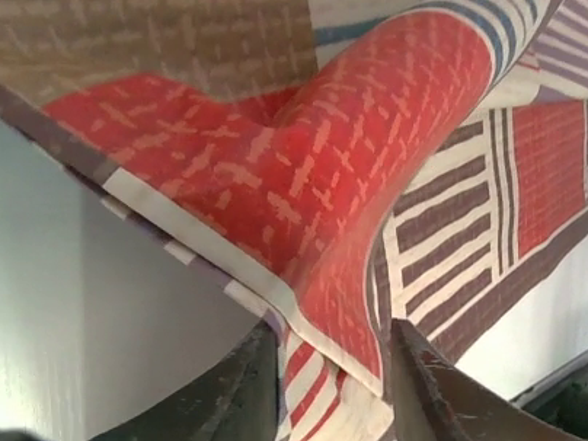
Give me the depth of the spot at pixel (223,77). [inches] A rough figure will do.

Approximately 9 inches.

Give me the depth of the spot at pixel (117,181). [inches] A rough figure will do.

Approximately 5 inches.

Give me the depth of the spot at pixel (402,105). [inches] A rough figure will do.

Approximately 8 inches.

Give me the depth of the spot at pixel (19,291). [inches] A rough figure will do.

Approximately 7 inches.

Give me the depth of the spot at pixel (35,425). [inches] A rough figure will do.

Approximately 7 inches.

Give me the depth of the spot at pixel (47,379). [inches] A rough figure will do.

Approximately 7 inches.

